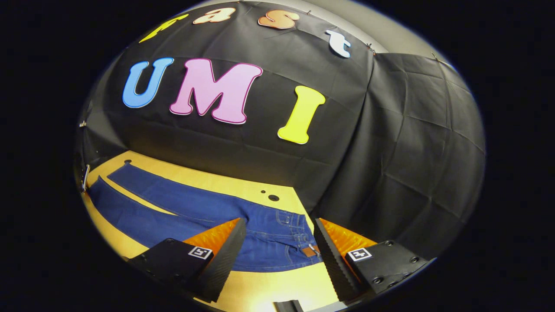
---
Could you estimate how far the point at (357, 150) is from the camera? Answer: About 0.765 metres
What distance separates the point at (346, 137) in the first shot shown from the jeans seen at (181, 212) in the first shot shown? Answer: About 0.927 metres
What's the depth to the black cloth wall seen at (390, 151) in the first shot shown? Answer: About 0.602 metres
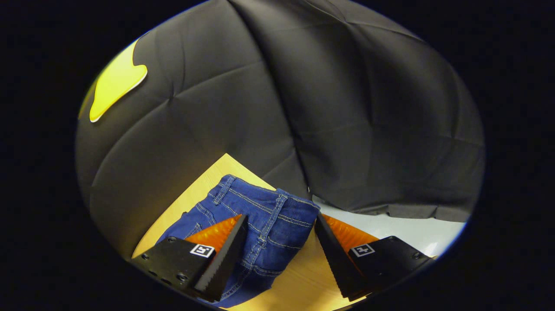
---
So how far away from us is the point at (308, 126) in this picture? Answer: About 0.398 metres
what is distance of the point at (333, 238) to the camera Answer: About 0.084 metres
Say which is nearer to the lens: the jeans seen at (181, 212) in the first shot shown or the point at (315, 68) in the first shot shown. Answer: The jeans seen at (181, 212) in the first shot shown
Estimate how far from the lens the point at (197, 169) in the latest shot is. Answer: About 0.303 metres
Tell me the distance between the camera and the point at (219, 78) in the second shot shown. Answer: About 0.237 metres
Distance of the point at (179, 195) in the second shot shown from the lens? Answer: About 0.284 metres
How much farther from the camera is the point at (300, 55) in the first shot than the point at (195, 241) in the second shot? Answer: 0.417 metres
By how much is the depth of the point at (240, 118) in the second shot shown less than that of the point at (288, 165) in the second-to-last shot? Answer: 0.418 metres
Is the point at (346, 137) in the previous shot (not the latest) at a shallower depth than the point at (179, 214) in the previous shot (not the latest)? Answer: No
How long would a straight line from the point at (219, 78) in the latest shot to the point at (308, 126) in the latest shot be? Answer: About 0.286 metres
